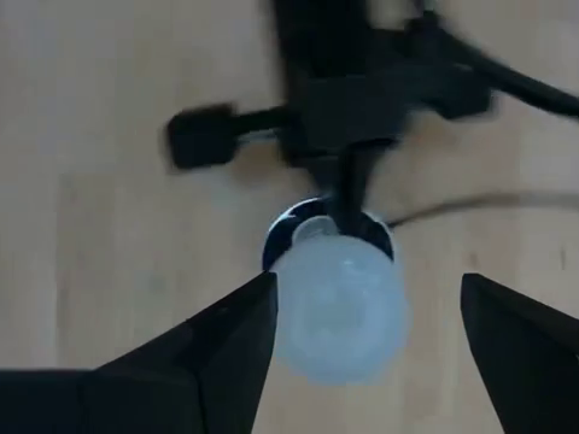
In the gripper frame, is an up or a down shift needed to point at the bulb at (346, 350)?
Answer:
Down.
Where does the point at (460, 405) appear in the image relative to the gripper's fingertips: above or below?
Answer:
Below.
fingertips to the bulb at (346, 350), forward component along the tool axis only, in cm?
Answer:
Roughly 2.5 cm.
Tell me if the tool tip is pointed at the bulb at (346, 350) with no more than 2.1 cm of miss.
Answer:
No
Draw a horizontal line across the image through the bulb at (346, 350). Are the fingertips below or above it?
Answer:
Above.
